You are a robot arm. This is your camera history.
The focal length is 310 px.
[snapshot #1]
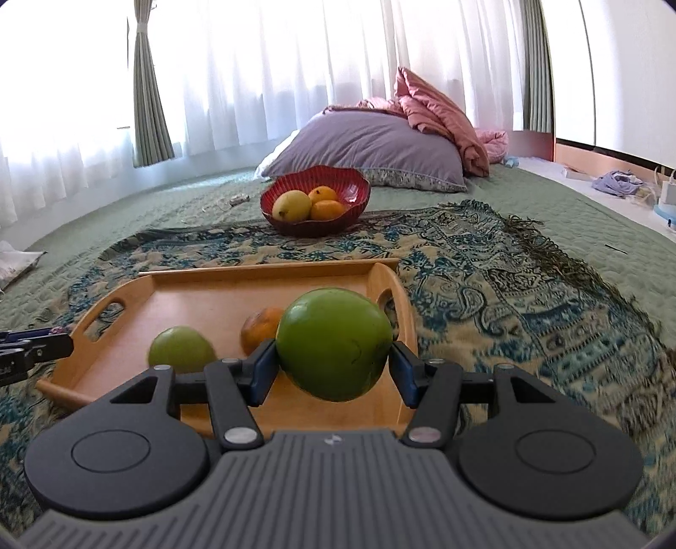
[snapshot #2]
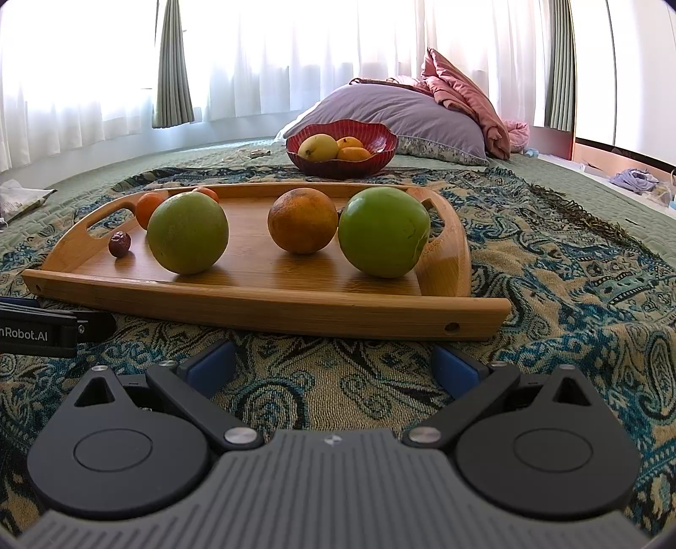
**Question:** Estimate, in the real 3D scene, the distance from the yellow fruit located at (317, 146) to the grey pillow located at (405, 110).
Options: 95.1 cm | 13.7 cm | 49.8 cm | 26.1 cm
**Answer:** 49.8 cm

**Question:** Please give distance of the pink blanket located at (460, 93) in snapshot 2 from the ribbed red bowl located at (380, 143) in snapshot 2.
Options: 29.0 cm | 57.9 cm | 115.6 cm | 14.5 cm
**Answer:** 57.9 cm

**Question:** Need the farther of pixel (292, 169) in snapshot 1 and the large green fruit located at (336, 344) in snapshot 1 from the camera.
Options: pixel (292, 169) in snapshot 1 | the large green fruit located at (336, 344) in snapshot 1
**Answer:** pixel (292, 169) in snapshot 1

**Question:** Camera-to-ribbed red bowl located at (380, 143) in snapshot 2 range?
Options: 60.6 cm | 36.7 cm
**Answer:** 60.6 cm

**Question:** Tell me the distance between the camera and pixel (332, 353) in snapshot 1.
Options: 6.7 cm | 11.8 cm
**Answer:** 11.8 cm

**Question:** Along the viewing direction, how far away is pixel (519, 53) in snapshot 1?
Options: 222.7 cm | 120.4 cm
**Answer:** 120.4 cm

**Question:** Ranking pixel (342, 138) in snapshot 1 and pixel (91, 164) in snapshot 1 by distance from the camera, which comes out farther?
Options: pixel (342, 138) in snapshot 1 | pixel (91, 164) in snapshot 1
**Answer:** pixel (91, 164) in snapshot 1

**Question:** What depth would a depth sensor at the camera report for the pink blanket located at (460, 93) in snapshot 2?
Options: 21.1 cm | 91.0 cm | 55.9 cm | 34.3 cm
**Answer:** 91.0 cm

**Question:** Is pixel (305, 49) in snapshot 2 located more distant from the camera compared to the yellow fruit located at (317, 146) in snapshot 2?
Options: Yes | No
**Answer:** Yes

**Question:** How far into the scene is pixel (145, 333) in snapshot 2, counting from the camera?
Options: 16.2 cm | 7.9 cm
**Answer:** 16.2 cm

